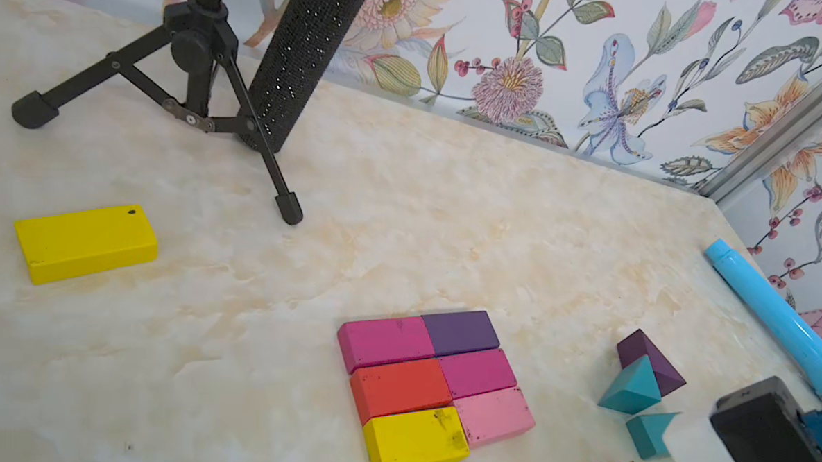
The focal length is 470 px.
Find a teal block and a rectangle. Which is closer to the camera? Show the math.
Teal block: at (635, 392), depth: about 36.5 cm
Rectangle: at (477, 372), depth: about 32.4 cm
Comparison: 32.4 < 36.5
Closer to the camera: rectangle
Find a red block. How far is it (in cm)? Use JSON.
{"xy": [403, 386], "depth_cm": 28.9}
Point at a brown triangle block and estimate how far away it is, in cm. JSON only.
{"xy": [635, 346], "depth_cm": 41.5}
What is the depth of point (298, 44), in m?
0.302
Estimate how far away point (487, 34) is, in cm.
50.6
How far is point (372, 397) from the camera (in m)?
0.276
